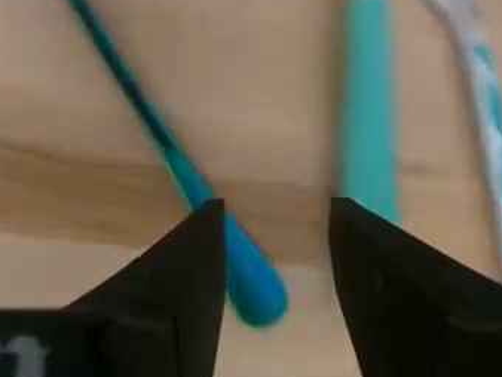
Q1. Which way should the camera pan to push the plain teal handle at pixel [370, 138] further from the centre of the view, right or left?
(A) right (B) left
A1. (B) left

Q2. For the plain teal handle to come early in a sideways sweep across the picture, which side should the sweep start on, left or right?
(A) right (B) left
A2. (A) right

